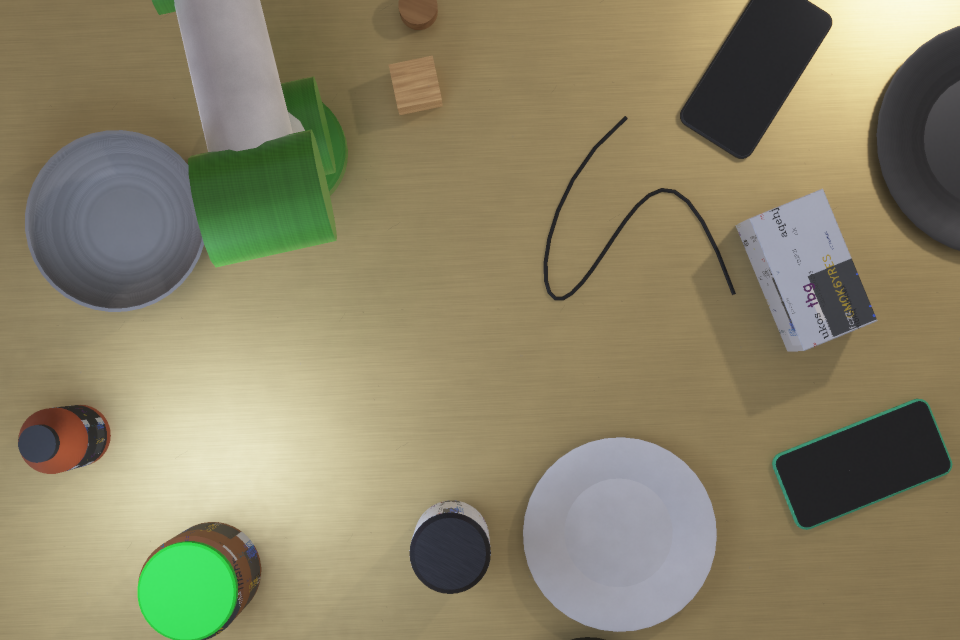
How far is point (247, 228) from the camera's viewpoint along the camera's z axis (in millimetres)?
1131

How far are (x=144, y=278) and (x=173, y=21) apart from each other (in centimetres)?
23.0

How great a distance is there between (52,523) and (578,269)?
1.692ft

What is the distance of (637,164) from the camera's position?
1.466 metres

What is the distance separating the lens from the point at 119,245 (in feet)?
4.782

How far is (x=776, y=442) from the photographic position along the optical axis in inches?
57.54

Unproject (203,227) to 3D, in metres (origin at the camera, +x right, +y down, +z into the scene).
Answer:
(-0.189, -0.063, 1.127)

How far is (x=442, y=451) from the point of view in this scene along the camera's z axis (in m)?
1.459

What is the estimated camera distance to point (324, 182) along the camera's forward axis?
3.860ft

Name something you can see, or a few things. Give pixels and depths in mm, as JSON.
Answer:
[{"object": "plate", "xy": [619, 534], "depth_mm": 1455}]

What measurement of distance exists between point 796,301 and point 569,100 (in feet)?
0.887

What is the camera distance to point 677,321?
146.3 cm

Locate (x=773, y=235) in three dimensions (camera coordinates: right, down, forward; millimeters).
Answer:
(247, -71, 1391)

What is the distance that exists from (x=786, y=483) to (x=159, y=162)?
2.028 ft

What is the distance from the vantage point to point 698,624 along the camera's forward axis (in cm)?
145.7
